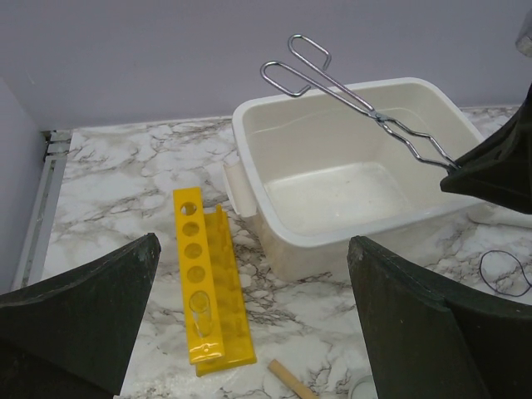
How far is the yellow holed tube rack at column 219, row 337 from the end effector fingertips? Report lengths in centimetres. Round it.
25 centimetres
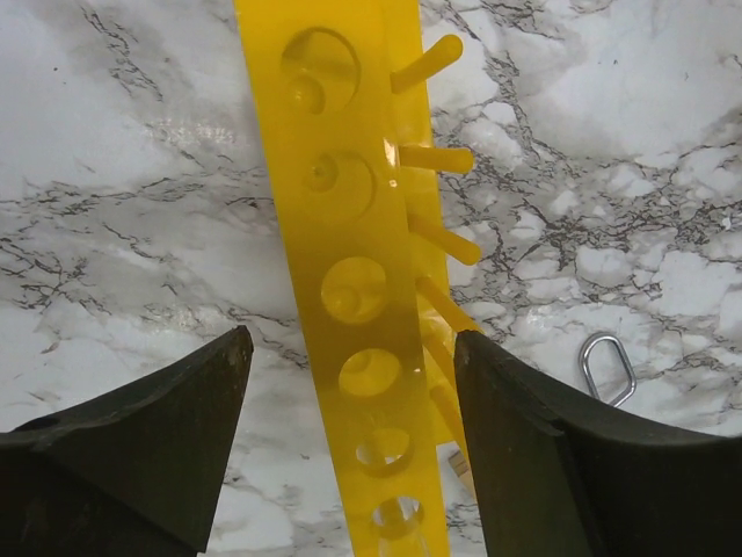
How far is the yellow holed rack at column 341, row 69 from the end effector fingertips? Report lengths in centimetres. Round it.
8 centimetres
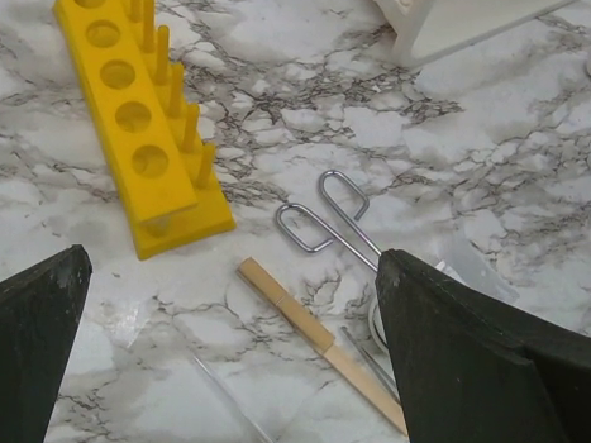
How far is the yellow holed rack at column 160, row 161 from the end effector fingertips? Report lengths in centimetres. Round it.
17 centimetres
